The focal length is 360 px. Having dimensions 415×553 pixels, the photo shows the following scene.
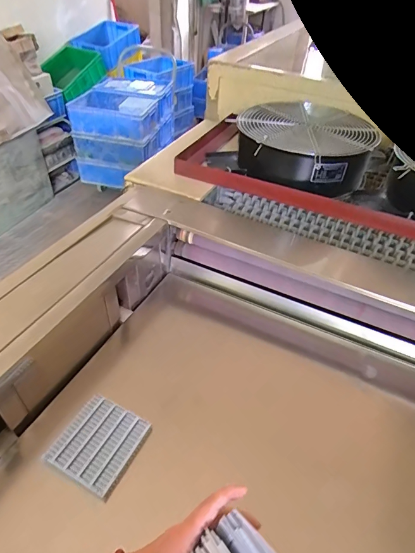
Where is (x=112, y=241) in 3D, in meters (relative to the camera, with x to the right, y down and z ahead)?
(-0.179, -0.066, 0.680)

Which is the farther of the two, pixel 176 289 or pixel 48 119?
pixel 48 119

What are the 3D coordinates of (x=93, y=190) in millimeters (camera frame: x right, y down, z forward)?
(-787, -595, 2494)

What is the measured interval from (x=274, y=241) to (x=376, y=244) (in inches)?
8.96

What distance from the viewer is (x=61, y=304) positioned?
0.554 m

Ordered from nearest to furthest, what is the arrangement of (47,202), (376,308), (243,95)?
(376,308)
(243,95)
(47,202)

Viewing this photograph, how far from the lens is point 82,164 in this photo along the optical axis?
2286mm

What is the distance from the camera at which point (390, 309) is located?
0.636 m

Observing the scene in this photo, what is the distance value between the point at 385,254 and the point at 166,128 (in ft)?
6.937

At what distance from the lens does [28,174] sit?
2255 mm

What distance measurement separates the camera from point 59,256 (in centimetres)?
64.1

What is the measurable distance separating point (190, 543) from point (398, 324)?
0.492 metres

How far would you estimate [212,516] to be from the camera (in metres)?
0.366

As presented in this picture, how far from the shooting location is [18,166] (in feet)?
7.082

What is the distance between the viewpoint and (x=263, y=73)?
101.5 centimetres

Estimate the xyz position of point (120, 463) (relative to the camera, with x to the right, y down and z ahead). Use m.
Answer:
(-0.118, 0.254, 0.491)

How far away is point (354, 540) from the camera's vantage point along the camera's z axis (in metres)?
0.793

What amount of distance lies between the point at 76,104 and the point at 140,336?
194.5 cm

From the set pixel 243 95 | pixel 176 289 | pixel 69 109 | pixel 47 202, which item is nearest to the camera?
pixel 176 289

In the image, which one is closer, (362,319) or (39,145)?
(362,319)

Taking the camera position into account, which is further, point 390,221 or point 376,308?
point 390,221

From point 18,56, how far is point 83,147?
62.1 centimetres

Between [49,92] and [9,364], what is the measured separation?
2.379m
